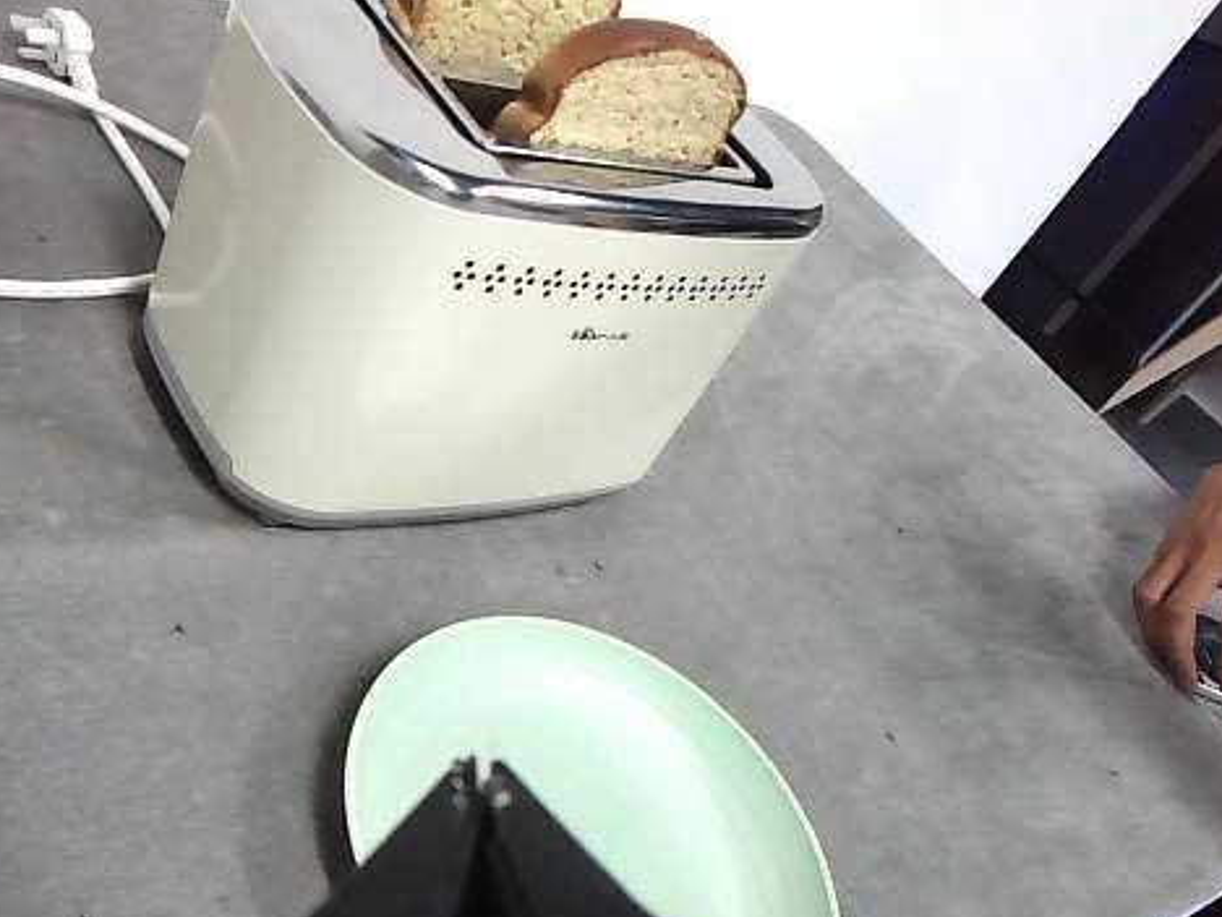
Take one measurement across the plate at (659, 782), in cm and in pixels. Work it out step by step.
Real size ≈ 19.8 cm
Opposite edges: (360, 702), (829, 874)
Size in the image = √((829 - 360)² + (874 - 702)²) = 500 px
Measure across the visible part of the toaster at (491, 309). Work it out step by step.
Real size ≈ 24.2 cm
Opposite edges: (178, 194), (703, 387)
Size in the image = √((703 - 178)² + (387 - 194)²) = 559 px
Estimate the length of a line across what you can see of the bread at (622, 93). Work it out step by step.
Real size ≈ 4.8 cm
Opposite edges: (614, 155), (632, 20)
Size in the image = √((632 - 614)² + (155 - 20)²) = 136 px
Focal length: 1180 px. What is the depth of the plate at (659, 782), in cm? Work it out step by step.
Distance = focal length × real size / size in the image = 1180 × 19.8 / 500 = 46.7 cm
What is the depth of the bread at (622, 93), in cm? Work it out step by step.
Distance = focal length × real size / size in the image = 1180 × 4.8 / 136 = 41.6 cm
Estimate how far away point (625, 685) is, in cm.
50.0
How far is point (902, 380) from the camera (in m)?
0.874
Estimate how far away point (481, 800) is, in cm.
11.8
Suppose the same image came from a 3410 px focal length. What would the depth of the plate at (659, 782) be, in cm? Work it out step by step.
Distance = focal length × real size / size in the image = 3410 × 19.8 / 500 = 135.0 cm
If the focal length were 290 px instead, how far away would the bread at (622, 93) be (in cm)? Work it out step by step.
Distance = focal length × real size / size in the image = 290 × 4.8 / 136 = 10.2 cm
